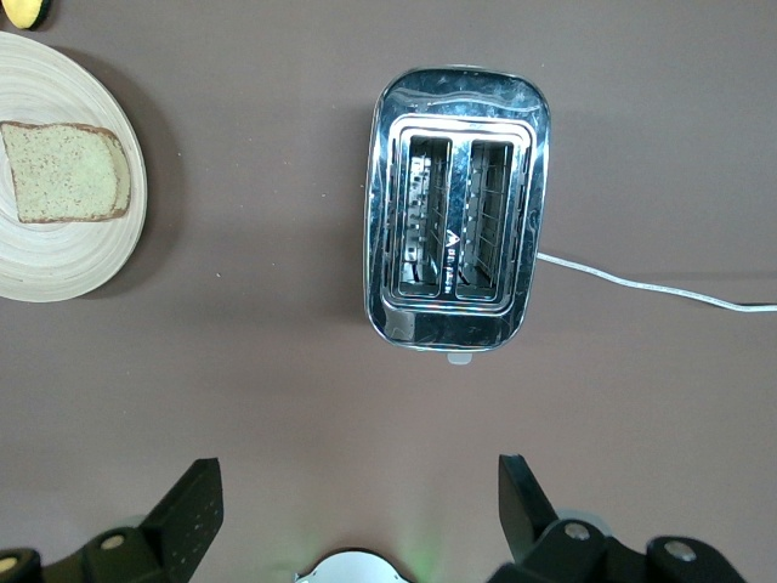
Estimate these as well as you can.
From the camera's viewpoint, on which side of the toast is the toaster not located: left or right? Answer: Left.
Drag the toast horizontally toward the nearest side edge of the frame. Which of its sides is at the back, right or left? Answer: Right.
